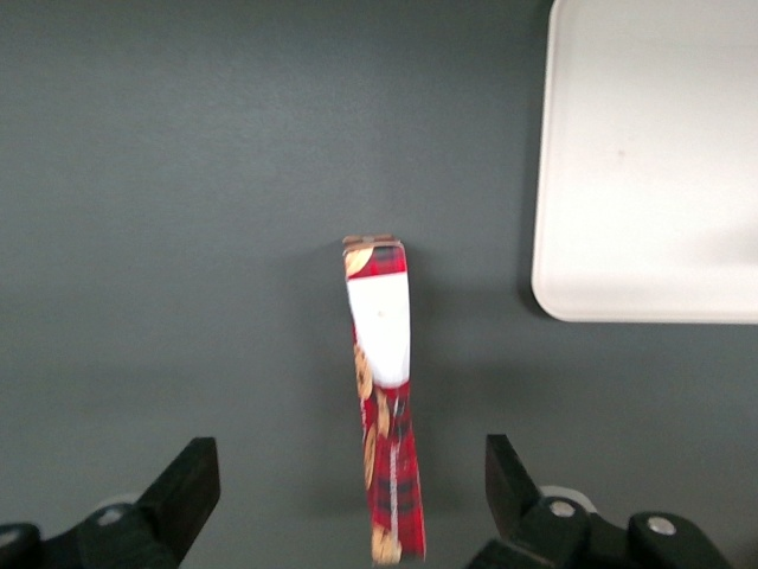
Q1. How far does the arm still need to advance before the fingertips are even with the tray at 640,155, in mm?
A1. 226 mm.

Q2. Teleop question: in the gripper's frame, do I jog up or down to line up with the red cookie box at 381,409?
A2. Down.

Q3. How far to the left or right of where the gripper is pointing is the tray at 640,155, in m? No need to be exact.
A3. 0.22 m right.

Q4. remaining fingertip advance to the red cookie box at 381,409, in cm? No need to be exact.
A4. 15 cm.

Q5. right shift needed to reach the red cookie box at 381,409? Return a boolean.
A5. True

